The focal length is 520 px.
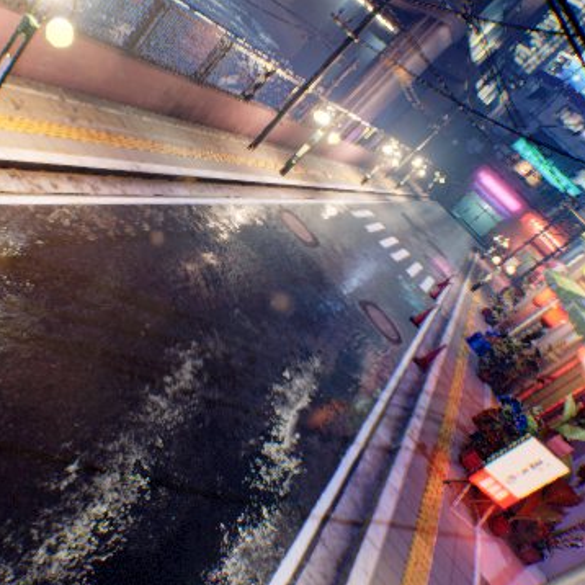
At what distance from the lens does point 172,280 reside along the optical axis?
7610 millimetres

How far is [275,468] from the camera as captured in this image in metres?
6.63

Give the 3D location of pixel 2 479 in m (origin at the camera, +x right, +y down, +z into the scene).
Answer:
(-2.23, 1.42, 3.95)

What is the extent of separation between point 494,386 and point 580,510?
21.5 ft

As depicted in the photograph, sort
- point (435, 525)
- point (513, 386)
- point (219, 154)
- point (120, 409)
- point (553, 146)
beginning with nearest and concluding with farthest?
point (120, 409) → point (435, 525) → point (219, 154) → point (513, 386) → point (553, 146)

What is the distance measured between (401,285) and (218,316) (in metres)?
11.2

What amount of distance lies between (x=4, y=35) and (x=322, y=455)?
7.50 meters

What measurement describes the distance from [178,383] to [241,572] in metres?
2.04

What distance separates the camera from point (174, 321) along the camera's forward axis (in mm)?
6984

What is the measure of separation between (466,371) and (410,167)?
102 ft

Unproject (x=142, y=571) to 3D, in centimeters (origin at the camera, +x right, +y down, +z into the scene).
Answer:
(-125, 224, 443)

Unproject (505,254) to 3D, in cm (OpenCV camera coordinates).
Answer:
(2128, -429, 5618)

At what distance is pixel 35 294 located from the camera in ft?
17.6

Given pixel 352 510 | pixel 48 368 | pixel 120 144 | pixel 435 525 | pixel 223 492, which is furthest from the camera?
pixel 120 144

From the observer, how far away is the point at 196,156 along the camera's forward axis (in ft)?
37.2

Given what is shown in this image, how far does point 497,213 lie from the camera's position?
55.5m

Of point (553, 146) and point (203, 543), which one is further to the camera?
point (553, 146)

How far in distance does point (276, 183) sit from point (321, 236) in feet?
6.43

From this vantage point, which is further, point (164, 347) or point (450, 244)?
point (450, 244)

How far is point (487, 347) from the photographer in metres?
18.6

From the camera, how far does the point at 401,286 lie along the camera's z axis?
17.9 meters

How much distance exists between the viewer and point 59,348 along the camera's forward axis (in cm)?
517
